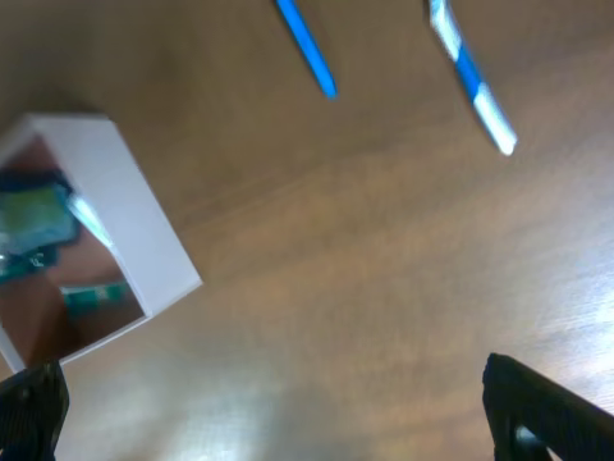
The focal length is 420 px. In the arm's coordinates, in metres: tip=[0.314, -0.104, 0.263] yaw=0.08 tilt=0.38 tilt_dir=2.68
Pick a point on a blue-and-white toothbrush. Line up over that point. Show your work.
Blue-and-white toothbrush: pixel (443, 23)
Going straight down, the gripper lands at: (373, 197)
Gap right in the image ~ 0.044 m
Gap up in the image ~ 0.132 m
Image right, in the arm's axes = (cos(yaw), sin(yaw)) = (cos(0.08), sin(0.08)) = (0.997, 0.080)
Image up, in the arm's axes = (-sin(yaw), cos(yaw)) = (-0.080, 0.997)
Move = gap right * image right + gap up * image up = 0.044 * (0.997, 0.080) + 0.132 * (-0.080, 0.997) = (0.033, 0.135) m
Target = tip + move = (0.314, -0.104) + (0.033, 0.135) = (0.347, 0.031) m
Length of the move = sqrt(0.033**2 + 0.135**2) = 0.139 m
Lined up before moving (within 0.02 m)? 0.139 >= 0.02, so no
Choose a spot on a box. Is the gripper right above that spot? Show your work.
Box: pixel (73, 142)
Going straight down, the gripper lands at: (373, 197)
Gap right in the image ~ -0.247 m
Gap up in the image ~ 0.046 m
Image right, in the arm's axes = (cos(yaw), sin(yaw)) = (cos(0.08), sin(0.08)) = (0.997, 0.080)
Image up, in the arm's axes = (-sin(yaw), cos(yaw)) = (-0.080, 0.997)
Move = gap right * image right + gap up * image up = -0.247 * (0.997, 0.080) + 0.046 * (-0.080, 0.997) = (-0.250, 0.026) m
Target = tip + move = (0.314, -0.104) + (-0.250, 0.026) = (0.064, -0.078) m
Length of the move = sqrt((-0.250)**2 + 0.026**2) = 0.251 m
Lined up (within 0.02 m)? 0.251 >= 0.02, so no
